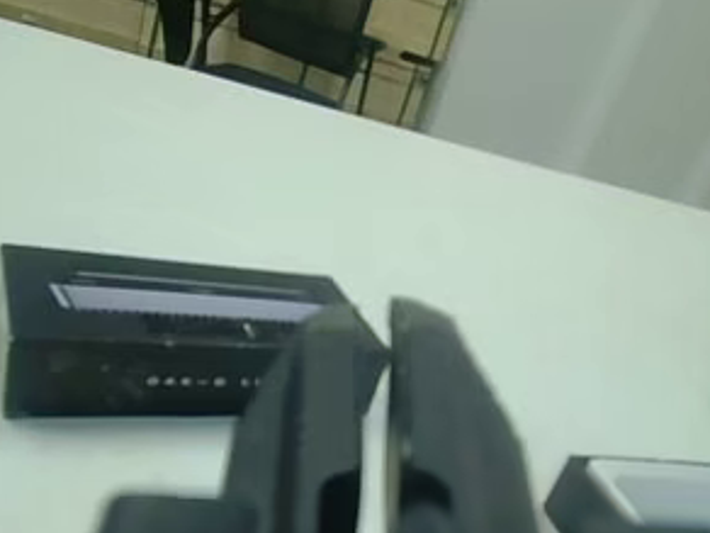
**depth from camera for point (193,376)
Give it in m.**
0.195 meters

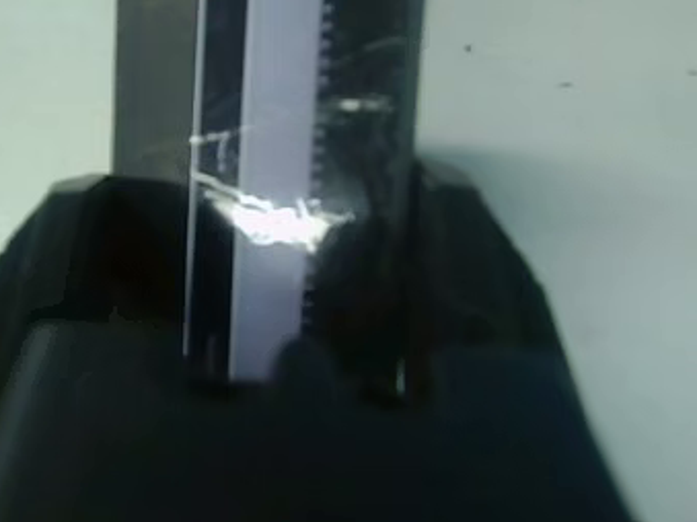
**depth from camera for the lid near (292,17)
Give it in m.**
0.090 meters

